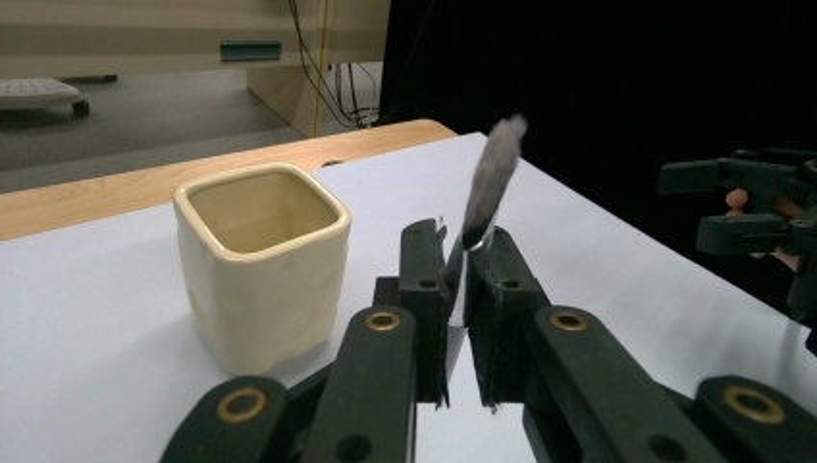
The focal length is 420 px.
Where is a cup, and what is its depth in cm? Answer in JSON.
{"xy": [261, 280], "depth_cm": 20.9}
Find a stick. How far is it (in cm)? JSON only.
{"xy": [490, 182], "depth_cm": 8.0}
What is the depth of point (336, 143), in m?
0.58
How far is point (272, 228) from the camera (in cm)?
29.3
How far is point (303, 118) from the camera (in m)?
1.78
